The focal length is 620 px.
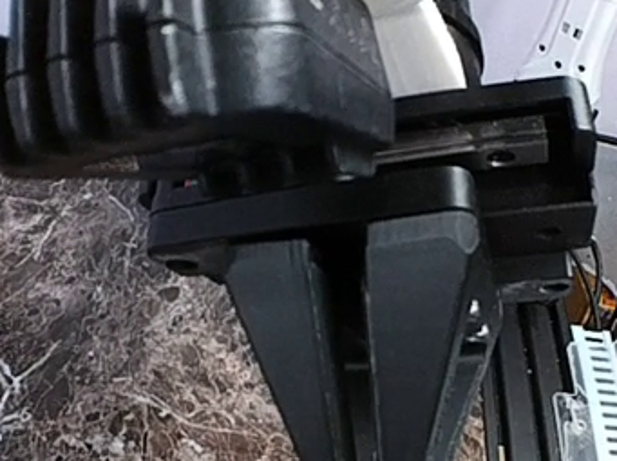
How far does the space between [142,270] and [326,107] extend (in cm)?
44.2

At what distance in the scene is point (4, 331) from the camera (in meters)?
0.417

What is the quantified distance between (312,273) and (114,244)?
1.337 ft

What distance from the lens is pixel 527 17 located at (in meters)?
0.645

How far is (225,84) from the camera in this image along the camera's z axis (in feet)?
0.157

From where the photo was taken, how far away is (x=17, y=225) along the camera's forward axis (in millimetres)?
497

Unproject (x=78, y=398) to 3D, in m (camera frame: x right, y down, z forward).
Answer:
(-0.156, 0.111, 0.388)

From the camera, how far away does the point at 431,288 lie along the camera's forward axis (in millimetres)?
109

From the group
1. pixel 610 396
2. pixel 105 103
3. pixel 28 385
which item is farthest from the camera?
pixel 610 396

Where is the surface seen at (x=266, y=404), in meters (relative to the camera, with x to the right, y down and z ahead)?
(-0.028, 0.116, 0.405)

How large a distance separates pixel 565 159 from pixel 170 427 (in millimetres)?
332

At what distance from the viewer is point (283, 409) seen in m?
0.120

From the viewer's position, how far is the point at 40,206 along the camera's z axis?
20.33 inches

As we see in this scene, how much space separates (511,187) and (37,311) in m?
0.403

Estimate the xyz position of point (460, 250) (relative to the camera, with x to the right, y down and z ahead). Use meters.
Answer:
(0.027, 0.003, 0.107)

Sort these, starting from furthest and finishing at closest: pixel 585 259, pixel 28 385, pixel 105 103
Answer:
pixel 585 259
pixel 28 385
pixel 105 103

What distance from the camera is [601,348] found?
18.64 inches

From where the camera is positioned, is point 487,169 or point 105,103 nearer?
point 105,103

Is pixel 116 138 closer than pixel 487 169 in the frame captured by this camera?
Yes

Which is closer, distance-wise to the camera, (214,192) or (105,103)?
(105,103)

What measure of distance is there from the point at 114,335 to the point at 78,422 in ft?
0.245

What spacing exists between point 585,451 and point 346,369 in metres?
0.358

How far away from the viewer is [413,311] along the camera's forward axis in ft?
0.360
